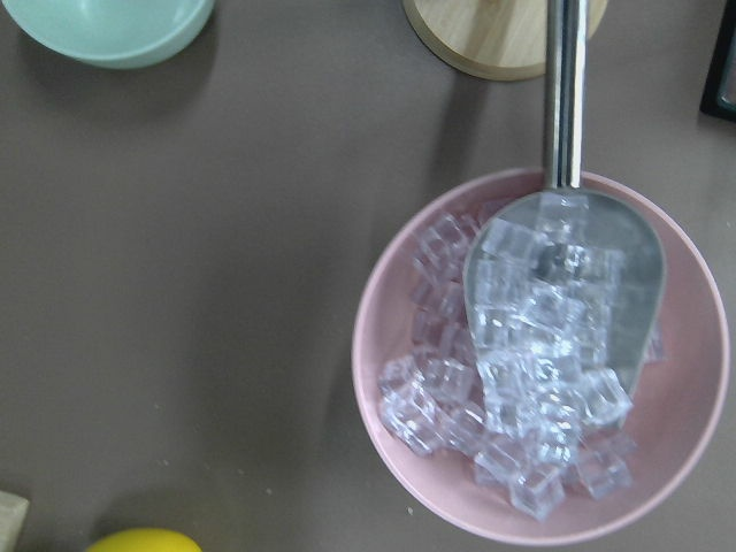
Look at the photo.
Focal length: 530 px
please estimate depth for the point at column 252, row 367
Answer in m.
roughly 0.369 m

What's the camera's distance to the point at column 306, row 280, in m?
roughly 0.371 m

distance the point at column 615, row 328 and the point at column 252, row 367
Answer in m.
roughly 0.232 m

Pick the farther one: the point at column 397, row 462 or the point at column 359, row 229.
the point at column 359, row 229

